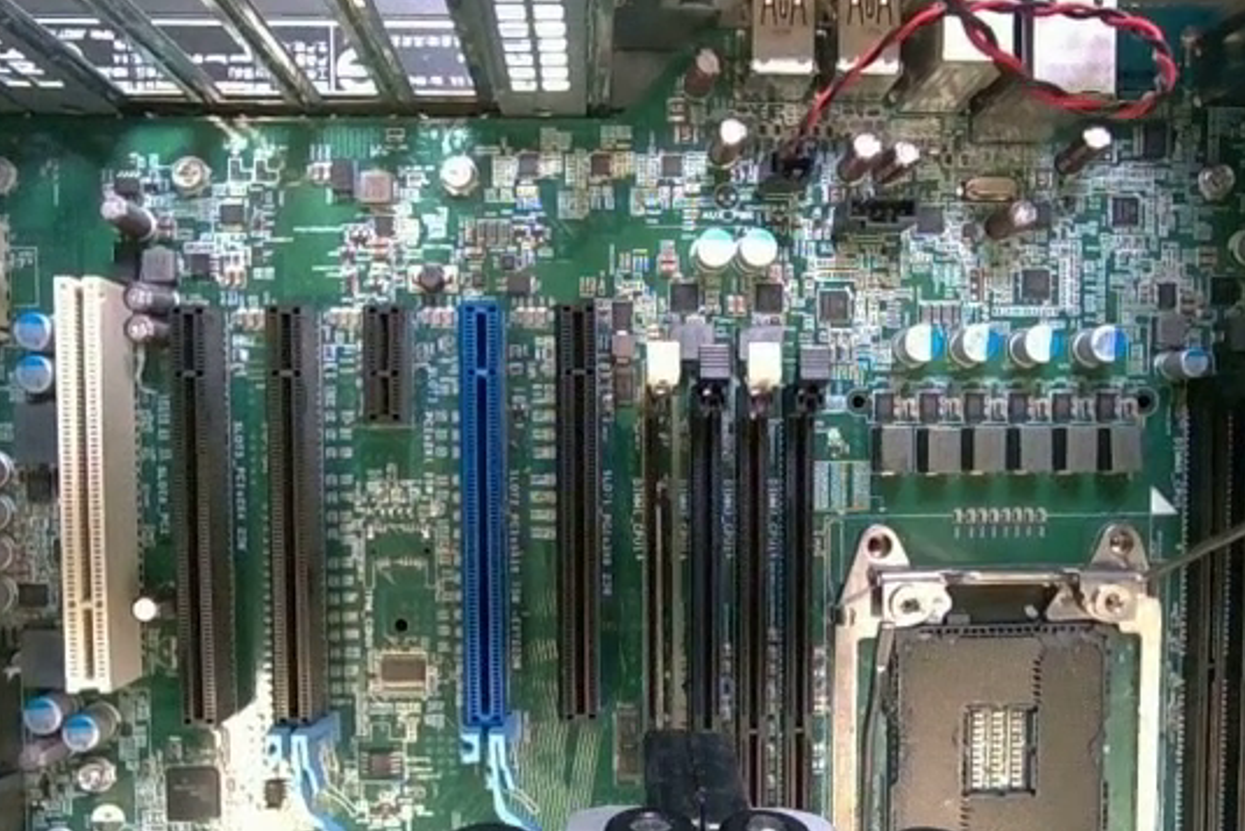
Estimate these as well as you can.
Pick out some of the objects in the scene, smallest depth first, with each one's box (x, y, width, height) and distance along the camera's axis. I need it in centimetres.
white PCI slot: [54, 277, 88, 417], 18.8 cm
cylindrical capacitor: [707, 116, 42, 54], 19.3 cm
cylindrical capacitor: [100, 196, 56, 46], 19.4 cm
cylindrical capacitor: [1054, 126, 58, 49], 19.5 cm
cylindrical capacitor: [23, 691, 56, 47], 19.7 cm
black expansion slot: [170, 305, 72, 421], 19.7 cm
black expansion slot: [265, 307, 63, 417], 19.8 cm
cylindrical capacitor: [61, 701, 60, 53], 19.8 cm
blue expansion slot: [458, 298, 52, 433], 20.0 cm
black expansion slot: [556, 300, 47, 419], 20.1 cm
cylindrical capacitor: [1008, 324, 53, 46], 20.2 cm
cylindrical capacitor: [891, 324, 51, 46], 20.2 cm
cylindrical capacitor: [1070, 324, 56, 46], 20.2 cm

